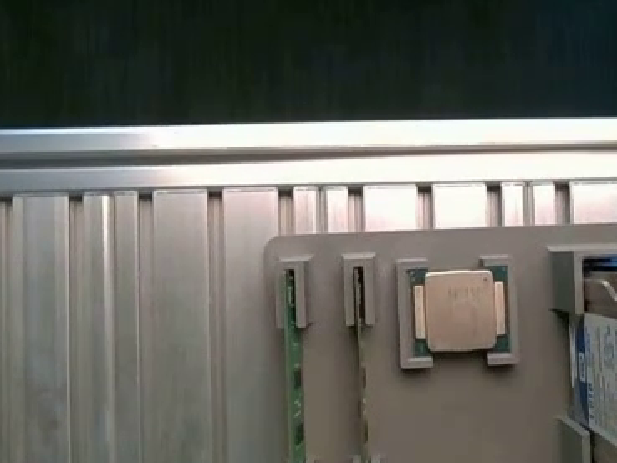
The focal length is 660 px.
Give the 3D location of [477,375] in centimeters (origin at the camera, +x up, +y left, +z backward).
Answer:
(-8.0, -9.4, -35.8)

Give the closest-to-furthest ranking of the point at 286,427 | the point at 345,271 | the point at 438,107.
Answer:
1. the point at 345,271
2. the point at 286,427
3. the point at 438,107

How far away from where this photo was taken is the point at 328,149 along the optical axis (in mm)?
381

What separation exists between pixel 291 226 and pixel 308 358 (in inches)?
2.98

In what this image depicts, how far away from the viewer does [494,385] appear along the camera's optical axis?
35.7 cm

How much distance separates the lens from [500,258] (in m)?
0.352

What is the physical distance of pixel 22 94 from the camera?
4.168 ft

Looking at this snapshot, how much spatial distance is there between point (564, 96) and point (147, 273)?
1.033 metres

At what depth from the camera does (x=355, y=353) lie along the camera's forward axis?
1.197 ft

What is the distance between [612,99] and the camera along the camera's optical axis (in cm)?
119.3

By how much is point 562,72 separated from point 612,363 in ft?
3.424

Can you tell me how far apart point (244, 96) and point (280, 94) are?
0.065 meters

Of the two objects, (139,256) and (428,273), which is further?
(139,256)

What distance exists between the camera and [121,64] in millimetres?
1261

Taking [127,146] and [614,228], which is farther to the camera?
[127,146]

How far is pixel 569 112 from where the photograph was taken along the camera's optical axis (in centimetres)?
119.8

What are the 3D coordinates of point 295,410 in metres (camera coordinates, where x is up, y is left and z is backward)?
(-0.095, 0.007, -0.351)

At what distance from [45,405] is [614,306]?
12.19 inches

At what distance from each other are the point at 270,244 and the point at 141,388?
109 millimetres

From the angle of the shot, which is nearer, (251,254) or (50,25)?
(251,254)

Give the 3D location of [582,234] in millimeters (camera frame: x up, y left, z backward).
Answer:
(-2, -156, -360)

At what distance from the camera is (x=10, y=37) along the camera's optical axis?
4.203 feet

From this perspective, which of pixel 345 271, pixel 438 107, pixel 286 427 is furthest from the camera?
pixel 438 107
